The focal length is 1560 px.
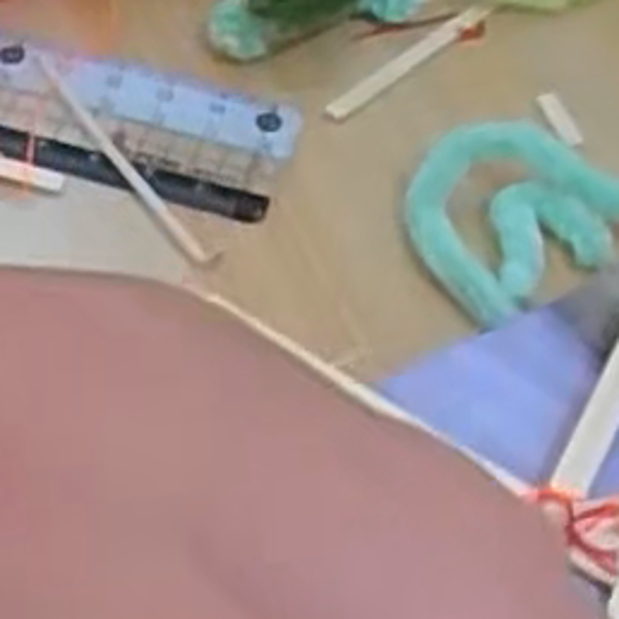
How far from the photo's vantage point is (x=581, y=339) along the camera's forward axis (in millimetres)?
249

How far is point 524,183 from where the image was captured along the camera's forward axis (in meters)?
0.28

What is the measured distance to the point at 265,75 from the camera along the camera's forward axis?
11.50 inches

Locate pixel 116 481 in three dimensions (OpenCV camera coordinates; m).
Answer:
(-0.012, 0.011, 0.099)

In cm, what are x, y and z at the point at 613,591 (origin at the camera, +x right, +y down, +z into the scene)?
(4.3, 4.0, 22.3)

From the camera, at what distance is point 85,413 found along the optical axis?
0.10m

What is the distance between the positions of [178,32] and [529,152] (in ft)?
0.25

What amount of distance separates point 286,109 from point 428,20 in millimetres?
39

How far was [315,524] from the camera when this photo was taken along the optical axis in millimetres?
105

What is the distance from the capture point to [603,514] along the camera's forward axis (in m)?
0.22

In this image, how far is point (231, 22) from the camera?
294mm

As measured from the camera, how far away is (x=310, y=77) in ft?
0.96

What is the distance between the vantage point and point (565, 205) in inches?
10.71

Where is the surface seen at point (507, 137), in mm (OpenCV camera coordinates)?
(34, -30, 273)

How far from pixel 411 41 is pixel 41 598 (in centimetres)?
22.2
